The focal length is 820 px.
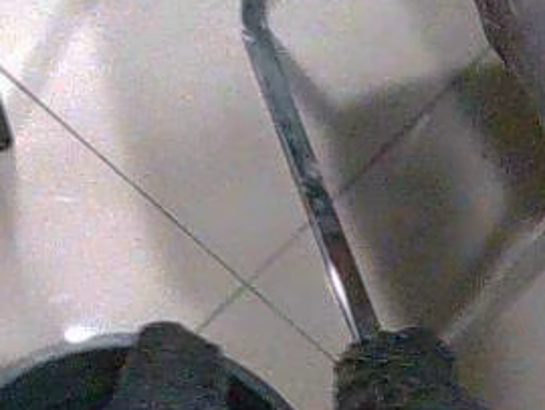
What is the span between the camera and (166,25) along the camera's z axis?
0.90 meters

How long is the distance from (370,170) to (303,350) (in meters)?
0.21

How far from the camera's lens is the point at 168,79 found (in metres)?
0.86

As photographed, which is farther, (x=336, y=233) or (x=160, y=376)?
(x=336, y=233)

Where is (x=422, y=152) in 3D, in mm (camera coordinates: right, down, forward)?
(155, -52, 867)

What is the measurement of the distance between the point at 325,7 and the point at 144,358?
2.913 ft

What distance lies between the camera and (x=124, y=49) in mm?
876

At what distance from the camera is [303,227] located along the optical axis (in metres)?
0.81

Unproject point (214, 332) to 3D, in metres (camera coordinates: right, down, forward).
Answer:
(-0.053, 0.118, 0.743)

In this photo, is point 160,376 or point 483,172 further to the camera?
point 483,172

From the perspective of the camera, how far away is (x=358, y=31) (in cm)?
92.6

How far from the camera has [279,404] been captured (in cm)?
48.7

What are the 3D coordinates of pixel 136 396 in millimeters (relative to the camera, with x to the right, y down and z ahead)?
(-13, 18, 75)

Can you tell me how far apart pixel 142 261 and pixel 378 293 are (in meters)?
0.23

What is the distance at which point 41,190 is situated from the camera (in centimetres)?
78.9

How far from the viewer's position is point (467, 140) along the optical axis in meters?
0.88

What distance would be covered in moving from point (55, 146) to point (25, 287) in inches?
6.02

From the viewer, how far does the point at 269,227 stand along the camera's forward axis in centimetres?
80.0

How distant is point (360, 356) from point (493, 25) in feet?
1.29

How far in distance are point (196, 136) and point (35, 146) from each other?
161 millimetres
